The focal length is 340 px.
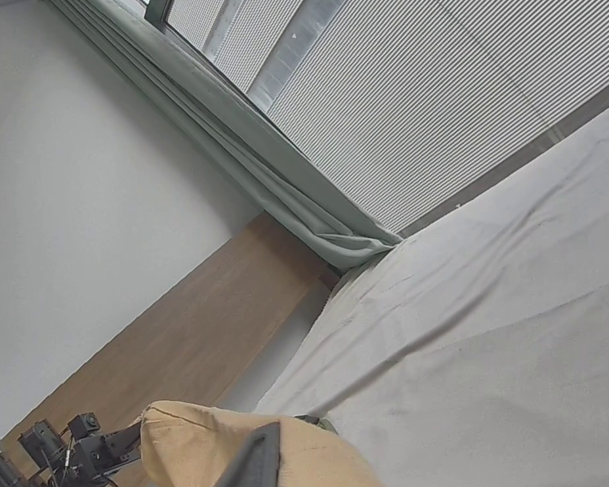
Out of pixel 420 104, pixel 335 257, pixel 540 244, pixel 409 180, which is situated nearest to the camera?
pixel 540 244

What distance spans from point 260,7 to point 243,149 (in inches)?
23.39

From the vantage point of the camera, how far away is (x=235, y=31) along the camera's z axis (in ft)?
4.338

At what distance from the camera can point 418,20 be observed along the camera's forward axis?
3.189 ft

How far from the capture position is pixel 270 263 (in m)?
1.435

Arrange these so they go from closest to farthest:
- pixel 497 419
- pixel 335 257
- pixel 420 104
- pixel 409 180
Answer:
1. pixel 497 419
2. pixel 420 104
3. pixel 409 180
4. pixel 335 257

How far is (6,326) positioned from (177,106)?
1131 mm

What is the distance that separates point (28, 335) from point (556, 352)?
1317 millimetres

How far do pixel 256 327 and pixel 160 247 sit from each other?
0.485 metres

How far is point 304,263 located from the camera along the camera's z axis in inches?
59.79

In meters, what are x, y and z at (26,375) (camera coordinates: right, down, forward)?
(-0.853, 0.406, 0.813)

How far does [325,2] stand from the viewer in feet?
3.560

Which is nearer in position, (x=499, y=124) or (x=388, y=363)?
(x=388, y=363)

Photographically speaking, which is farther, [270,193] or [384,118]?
[270,193]

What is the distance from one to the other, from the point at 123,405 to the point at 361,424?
2.428ft

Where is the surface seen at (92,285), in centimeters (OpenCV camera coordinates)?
(-73.8, 14.4, 105.3)

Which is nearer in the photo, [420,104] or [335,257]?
[420,104]

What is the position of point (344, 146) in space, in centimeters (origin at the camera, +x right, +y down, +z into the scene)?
(16.2, -38.6, 132.5)

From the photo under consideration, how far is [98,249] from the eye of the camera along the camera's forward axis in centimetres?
111.8

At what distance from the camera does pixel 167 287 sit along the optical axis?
119.5cm

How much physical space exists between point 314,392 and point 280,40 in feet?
4.161

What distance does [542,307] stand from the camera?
0.466 meters

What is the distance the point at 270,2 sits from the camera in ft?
3.886
